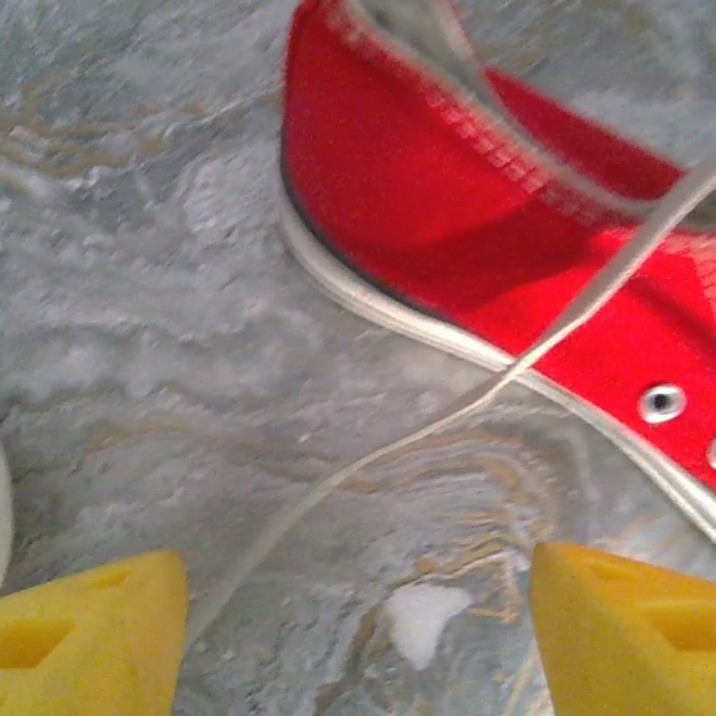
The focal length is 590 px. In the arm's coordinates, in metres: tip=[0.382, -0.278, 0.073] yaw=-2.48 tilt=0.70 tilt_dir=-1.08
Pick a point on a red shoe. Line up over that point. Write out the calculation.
Red shoe: pixel (503, 239)
Spot straight below the gripper: (324, 551)
Offset right in the image ≈ 0.029 m
Offset up in the image ≈ 0.061 m
Image right, in the arm's axes = (cos(yaw), sin(yaw)) = (cos(-2.48), sin(-2.48)) = (-0.789, -0.614)
Image up, in the arm's axes = (-sin(yaw), cos(yaw)) = (0.614, -0.789)
Move = offset right × image right + offset up × image up = 0.029 × (-0.789, -0.614) + 0.061 × (0.614, -0.789) = (0.015, -0.066) m
Goal = tip + move = (0.382, -0.278) + (0.015, -0.066) = (0.397, -0.344) m
Length of the move = √(0.015² + (-0.066)²) = 0.068 m
Lined up before moving (within 0.02 m)? 0.068 ≥ 0.02, so no
